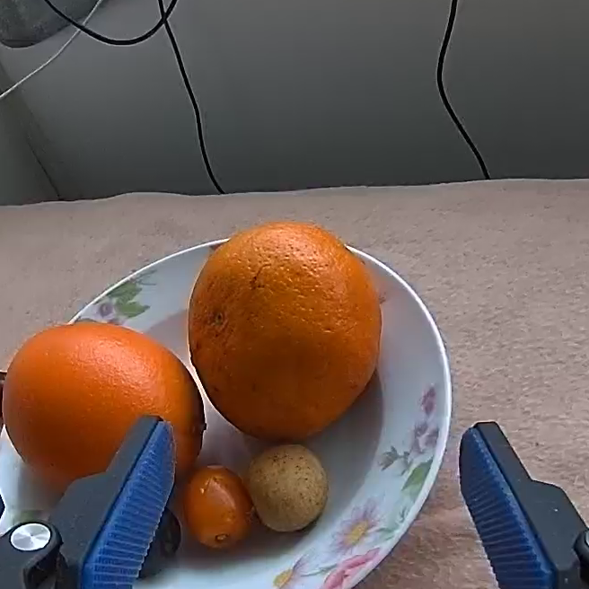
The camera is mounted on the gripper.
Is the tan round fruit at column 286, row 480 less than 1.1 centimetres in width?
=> no
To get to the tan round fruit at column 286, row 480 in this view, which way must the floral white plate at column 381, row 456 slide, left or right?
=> left
